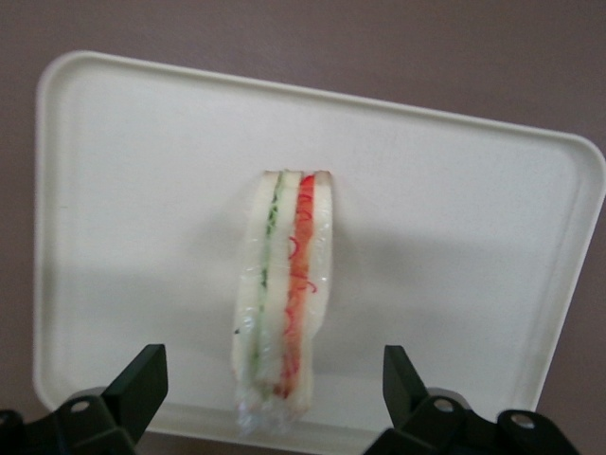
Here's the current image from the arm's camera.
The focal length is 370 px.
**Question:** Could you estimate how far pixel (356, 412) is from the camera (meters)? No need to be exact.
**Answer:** 0.29 meters

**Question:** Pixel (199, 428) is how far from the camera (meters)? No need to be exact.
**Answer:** 0.29 meters

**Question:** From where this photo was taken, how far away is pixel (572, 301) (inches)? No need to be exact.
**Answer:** 11 inches

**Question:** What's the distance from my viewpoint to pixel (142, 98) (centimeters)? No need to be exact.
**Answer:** 24 centimeters

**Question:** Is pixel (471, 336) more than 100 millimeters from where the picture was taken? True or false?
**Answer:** true

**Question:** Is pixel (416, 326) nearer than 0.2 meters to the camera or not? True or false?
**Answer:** false

